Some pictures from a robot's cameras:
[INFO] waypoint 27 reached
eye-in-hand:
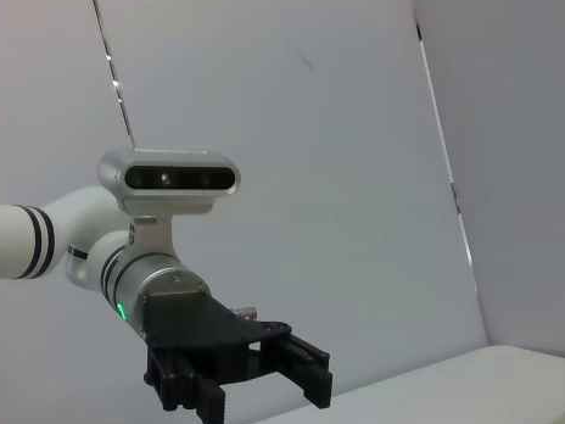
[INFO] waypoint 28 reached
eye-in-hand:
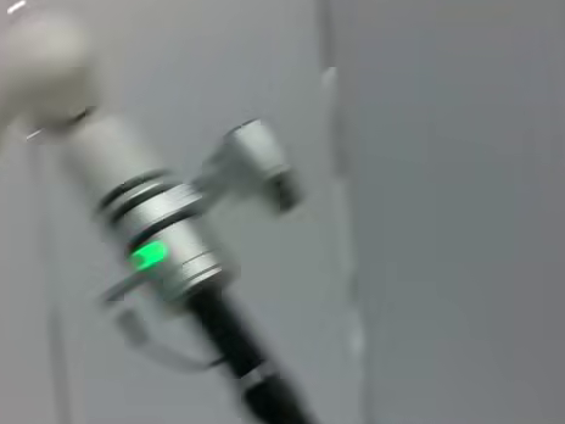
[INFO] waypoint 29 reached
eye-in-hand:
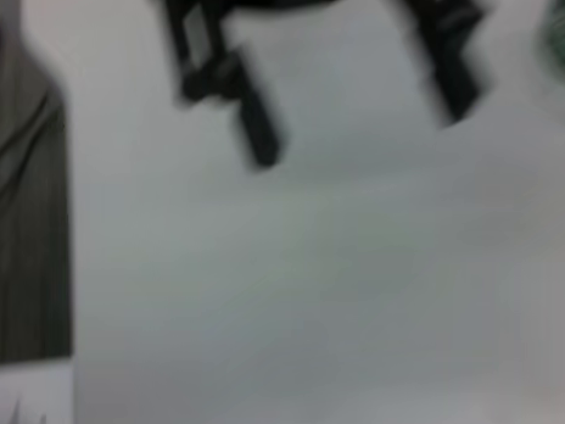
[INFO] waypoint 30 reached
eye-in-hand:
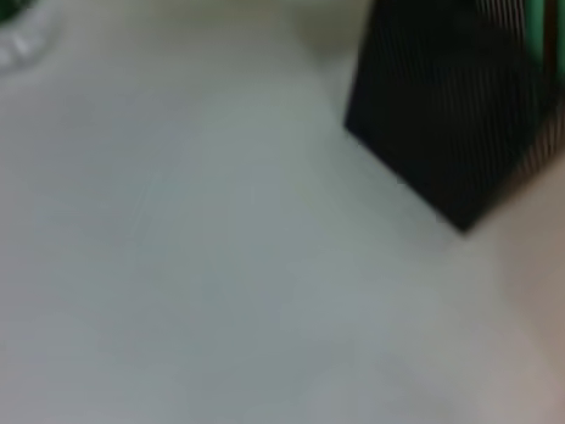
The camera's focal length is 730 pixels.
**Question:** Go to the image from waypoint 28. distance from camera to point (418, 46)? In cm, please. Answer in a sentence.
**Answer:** I'd estimate 87.0 cm.

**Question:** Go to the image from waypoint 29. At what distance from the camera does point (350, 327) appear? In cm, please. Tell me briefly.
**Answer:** Roughly 31.7 cm from the viewpoint.

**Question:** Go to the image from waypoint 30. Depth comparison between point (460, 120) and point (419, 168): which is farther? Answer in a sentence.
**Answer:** That would be point (419, 168).

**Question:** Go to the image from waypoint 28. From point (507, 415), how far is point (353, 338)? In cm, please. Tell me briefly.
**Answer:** approx 28.9 cm

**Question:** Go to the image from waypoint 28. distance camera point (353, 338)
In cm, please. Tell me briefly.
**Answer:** Approximately 103.5 cm.

